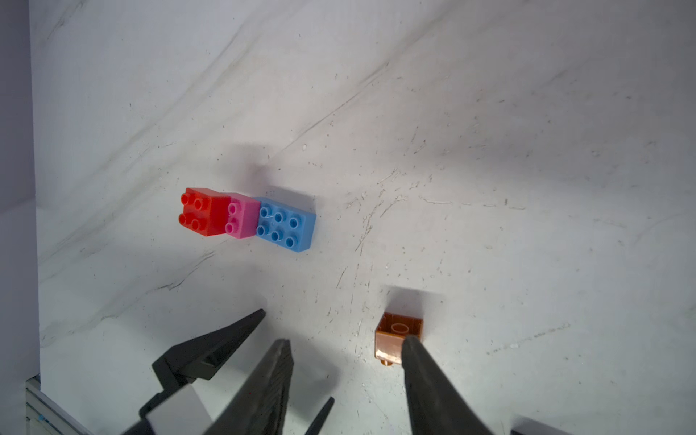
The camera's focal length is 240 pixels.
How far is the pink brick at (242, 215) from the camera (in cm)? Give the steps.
Actual span: about 2.4 cm
Edge pixels: (229, 215), (258, 216)
Apparent span = sqrt((258 - 229)^2 + (216 - 215)^2) = 29 px
Distance from the camera = focal length * actual span / apparent span = 240 * 2.4 / 29 = 19.9 cm
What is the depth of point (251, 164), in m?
0.252
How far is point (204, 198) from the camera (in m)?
0.199
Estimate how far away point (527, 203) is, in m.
0.166
